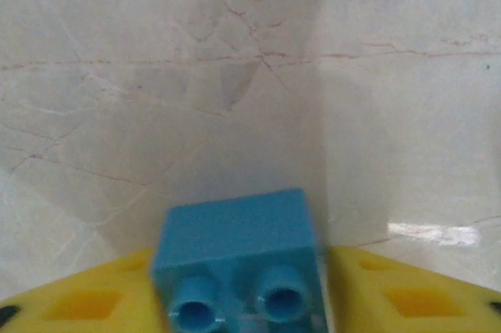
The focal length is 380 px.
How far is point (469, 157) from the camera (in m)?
0.082
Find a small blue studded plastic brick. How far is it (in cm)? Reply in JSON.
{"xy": [235, 274], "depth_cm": 7.0}
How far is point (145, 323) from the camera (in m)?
0.064
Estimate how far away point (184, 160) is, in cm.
8.1
